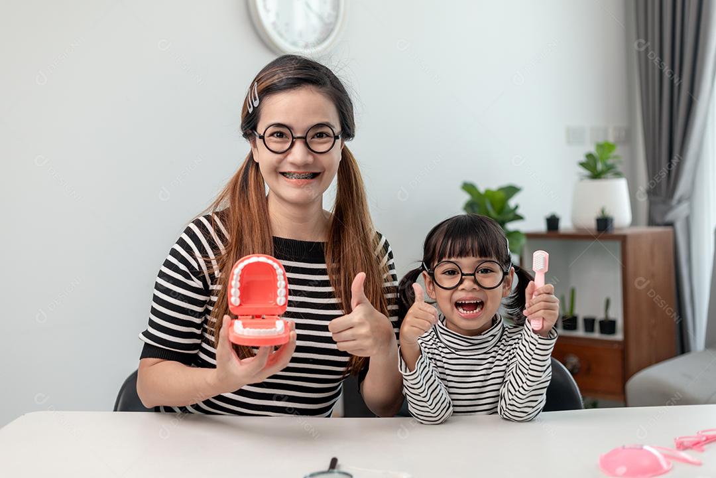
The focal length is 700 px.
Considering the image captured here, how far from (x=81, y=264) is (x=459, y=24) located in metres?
2.18

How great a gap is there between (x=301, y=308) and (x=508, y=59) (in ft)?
8.74

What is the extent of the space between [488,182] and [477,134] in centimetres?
27

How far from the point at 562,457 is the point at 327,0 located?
2330 millimetres

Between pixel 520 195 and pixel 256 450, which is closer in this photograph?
pixel 256 450

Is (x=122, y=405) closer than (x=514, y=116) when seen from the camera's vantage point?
Yes

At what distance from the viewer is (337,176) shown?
164 centimetres

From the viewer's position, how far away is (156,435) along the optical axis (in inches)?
51.1

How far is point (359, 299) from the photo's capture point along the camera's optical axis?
1.30 meters

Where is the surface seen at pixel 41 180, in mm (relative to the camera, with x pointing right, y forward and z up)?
(-1017, 2264, 186)

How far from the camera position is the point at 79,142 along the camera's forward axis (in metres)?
2.33

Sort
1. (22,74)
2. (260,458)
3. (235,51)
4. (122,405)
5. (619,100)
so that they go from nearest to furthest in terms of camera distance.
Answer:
(260,458) → (122,405) → (22,74) → (235,51) → (619,100)

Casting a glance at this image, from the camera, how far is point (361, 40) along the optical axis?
3133 millimetres

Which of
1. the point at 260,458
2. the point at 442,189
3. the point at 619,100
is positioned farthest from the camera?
the point at 619,100

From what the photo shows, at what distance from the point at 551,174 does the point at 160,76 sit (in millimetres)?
2383

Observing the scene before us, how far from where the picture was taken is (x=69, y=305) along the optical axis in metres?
2.35

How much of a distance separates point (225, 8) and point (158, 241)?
927 mm

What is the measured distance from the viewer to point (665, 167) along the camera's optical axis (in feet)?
13.3

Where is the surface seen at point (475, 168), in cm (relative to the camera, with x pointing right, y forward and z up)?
(61, 365, 37)

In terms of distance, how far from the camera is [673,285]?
12.6 ft

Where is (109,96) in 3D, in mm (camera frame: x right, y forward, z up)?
(-844, 2391, 482)

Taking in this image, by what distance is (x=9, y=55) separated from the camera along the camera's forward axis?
2.17 m

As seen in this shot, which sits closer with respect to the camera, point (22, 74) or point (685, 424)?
point (685, 424)
